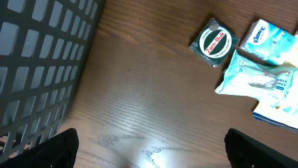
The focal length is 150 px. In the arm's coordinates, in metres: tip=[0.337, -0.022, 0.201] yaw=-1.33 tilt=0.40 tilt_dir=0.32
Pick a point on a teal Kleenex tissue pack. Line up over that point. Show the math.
Teal Kleenex tissue pack: pixel (269, 39)
Going straight down, the gripper lands at: (153, 94)
Offset right in the image ≈ 0.198 m
Offset up in the image ≈ 0.101 m
Image right, in the arm's axes = (cos(yaw), sin(yaw)) = (cos(-1.33), sin(-1.33)) = (0.238, -0.971)
Image up, in the arm's axes = (-sin(yaw), cos(yaw)) = (0.971, 0.238)
Move = offset right × image right + offset up × image up = 0.198 × (0.238, -0.971) + 0.101 × (0.971, 0.238) = (0.145, -0.168) m
Target = tip + move = (0.337, -0.022) + (0.145, -0.168) = (0.482, -0.190) m
Distance to move = √(0.145² + (-0.168)²) = 0.222 m
Lined up to begin with (within 0.02 m)? 0.222 ≥ 0.02, so no
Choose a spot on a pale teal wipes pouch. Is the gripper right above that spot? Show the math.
Pale teal wipes pouch: pixel (258, 80)
Going straight down, the gripper lands at: (153, 94)
Offset right in the image ≈ 0.181 m
Offset up in the image ≈ 0.033 m
Image right, in the arm's axes = (cos(yaw), sin(yaw)) = (cos(-1.33), sin(-1.33)) = (0.238, -0.971)
Image up, in the arm's axes = (-sin(yaw), cos(yaw)) = (0.971, 0.238)
Move = offset right × image right + offset up × image up = 0.181 × (0.238, -0.971) + 0.033 × (0.971, 0.238) = (0.075, -0.168) m
Target = tip + move = (0.337, -0.022) + (0.075, -0.168) = (0.412, -0.190) m
Distance to move = √(0.075² + (-0.168)²) = 0.184 m
Lined up (within 0.02 m)? 0.184 ≥ 0.02, so no
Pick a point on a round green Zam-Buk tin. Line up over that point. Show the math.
Round green Zam-Buk tin: pixel (214, 43)
Going straight down, the gripper lands at: (153, 94)
Offset right in the image ≈ 0.108 m
Offset up in the image ≈ 0.096 m
Image right, in the arm's axes = (cos(yaw), sin(yaw)) = (cos(-1.33), sin(-1.33)) = (0.238, -0.971)
Image up, in the arm's axes = (-sin(yaw), cos(yaw)) = (0.971, 0.238)
Move = offset right × image right + offset up × image up = 0.108 × (0.238, -0.971) + 0.096 × (0.971, 0.238) = (0.119, -0.082) m
Target = tip + move = (0.337, -0.022) + (0.119, -0.082) = (0.456, -0.104) m
Distance to move = √(0.119² + (-0.082)²) = 0.145 m
Lined up to begin with (within 0.02 m)? 0.145 ≥ 0.02, so no
